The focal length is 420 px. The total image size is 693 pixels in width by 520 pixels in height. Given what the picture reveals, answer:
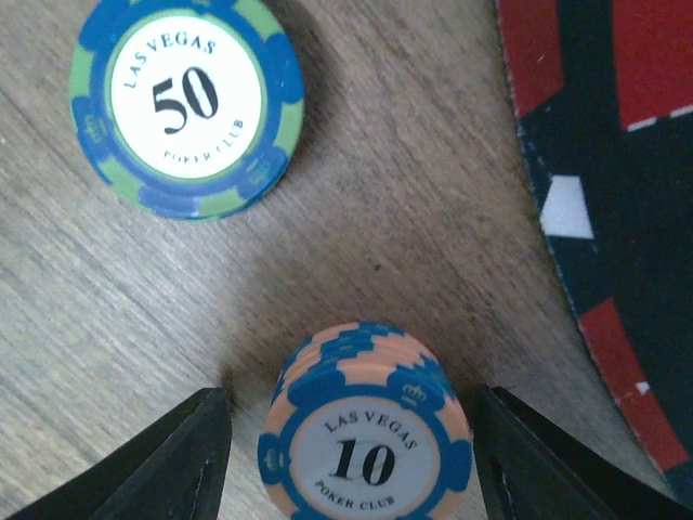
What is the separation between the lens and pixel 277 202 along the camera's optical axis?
8.8cm

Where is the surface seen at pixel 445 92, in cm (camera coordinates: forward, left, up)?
(8.1, -2.0, 3.2)

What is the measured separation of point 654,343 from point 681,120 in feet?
0.15

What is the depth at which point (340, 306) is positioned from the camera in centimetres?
9.2

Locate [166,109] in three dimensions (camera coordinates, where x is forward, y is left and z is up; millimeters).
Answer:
(71, 30, 25)

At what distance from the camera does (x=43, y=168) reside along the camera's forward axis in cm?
8.8

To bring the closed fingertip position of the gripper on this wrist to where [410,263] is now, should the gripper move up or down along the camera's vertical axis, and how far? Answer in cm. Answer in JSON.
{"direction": "up", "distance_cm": 3.4}

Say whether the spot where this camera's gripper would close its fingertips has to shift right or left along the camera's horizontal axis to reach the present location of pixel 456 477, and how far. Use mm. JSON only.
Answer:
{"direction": "right", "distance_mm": 20}

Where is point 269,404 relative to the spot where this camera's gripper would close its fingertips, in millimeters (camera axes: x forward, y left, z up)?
(4, 19, 0)

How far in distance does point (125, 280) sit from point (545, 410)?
0.326 feet

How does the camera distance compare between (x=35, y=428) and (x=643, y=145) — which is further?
(x=35, y=428)

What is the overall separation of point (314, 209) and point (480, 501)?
81 mm

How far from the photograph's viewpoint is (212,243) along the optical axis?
90 mm

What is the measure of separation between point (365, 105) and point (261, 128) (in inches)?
0.90

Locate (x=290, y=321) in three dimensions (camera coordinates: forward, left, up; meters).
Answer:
(0.094, 0.012, -0.014)

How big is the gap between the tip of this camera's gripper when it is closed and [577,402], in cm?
5.2

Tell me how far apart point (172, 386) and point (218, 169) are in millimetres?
56

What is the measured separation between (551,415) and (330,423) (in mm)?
54

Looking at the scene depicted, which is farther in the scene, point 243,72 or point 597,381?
point 597,381

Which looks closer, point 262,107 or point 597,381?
point 262,107

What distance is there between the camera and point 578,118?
0.258ft

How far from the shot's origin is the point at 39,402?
10.2cm

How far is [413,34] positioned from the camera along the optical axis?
0.259 ft

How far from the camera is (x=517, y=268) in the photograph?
0.09m

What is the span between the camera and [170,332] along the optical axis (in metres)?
0.10
